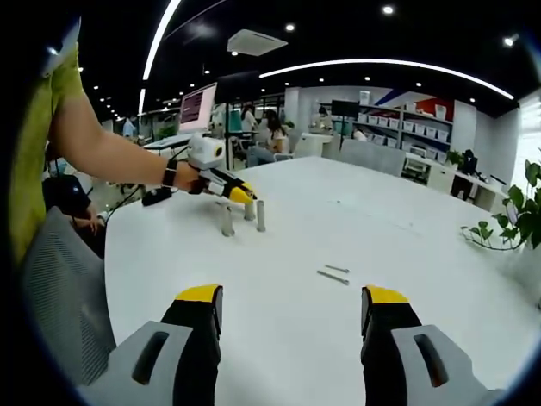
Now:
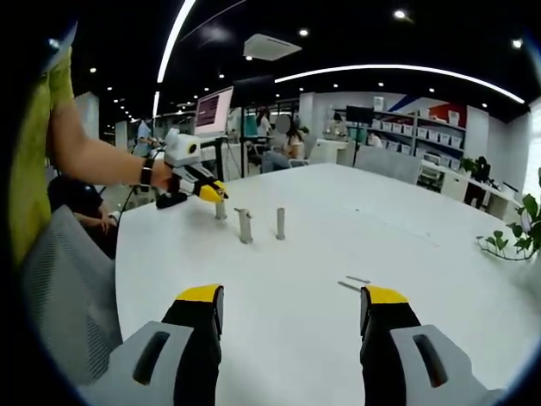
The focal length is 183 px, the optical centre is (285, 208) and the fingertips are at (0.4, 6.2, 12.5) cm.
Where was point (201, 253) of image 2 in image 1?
[185, 248]
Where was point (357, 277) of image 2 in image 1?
[337, 267]
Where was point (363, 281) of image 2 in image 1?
[342, 270]
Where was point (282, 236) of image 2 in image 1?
[262, 228]
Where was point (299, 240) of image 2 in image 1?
[281, 232]
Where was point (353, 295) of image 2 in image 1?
[334, 284]
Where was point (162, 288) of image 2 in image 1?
[151, 286]
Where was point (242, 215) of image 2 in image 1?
[223, 208]
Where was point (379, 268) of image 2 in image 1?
[364, 260]
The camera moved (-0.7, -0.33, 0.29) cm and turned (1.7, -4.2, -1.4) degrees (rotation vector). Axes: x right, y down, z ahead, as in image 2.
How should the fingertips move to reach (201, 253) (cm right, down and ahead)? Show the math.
Match in image 1: (185, 248)
Lens distortion: too large to triangulate
Depth by eye ≈ 29.9 cm
Right of the camera ≈ -15.2 cm
Down from the camera ≈ 8.2 cm
From the fingertips = (right, down, depth) − fingertips = (-15.2, 8.2, 29.9) − (0.4, 6.2, 12.5) = (-15.6, 2.0, 17.4) cm
Is that point where the fingertips would close? no
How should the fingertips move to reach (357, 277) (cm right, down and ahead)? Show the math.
Match in image 1: (337, 267)
Lens distortion: too large to triangulate
Depth by eye ≈ 25.7 cm
Right of the camera ≈ 11.4 cm
Down from the camera ≈ 10.9 cm
From the fingertips = (right, down, depth) − fingertips = (11.4, 10.9, 25.7) − (0.4, 6.2, 12.5) = (11.0, 4.7, 13.2) cm
Is that point where the fingertips would close? no
